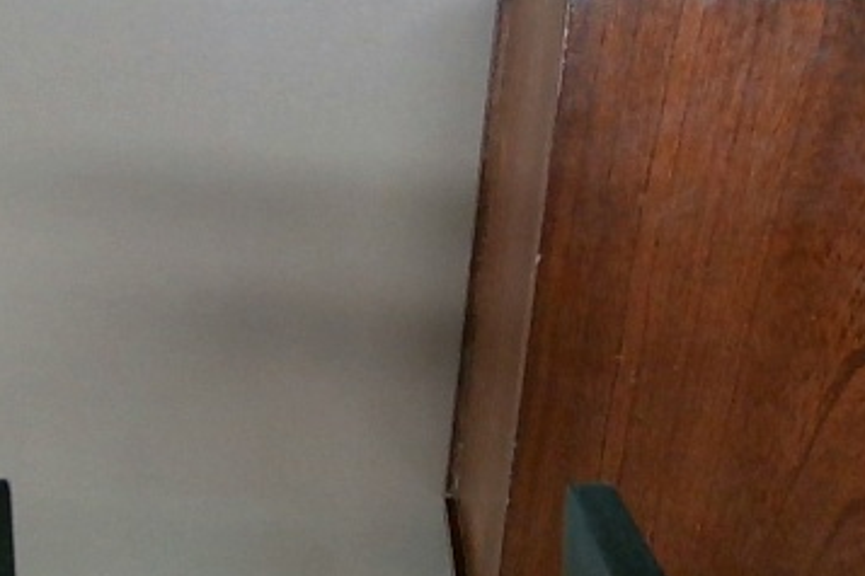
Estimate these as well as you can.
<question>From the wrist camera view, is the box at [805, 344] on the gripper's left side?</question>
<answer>No</answer>
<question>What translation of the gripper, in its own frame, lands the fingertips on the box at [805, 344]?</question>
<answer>7.4 inches to the right, 1.1 inches down and 8.0 inches forward</answer>
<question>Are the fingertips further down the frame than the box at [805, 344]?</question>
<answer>Yes</answer>
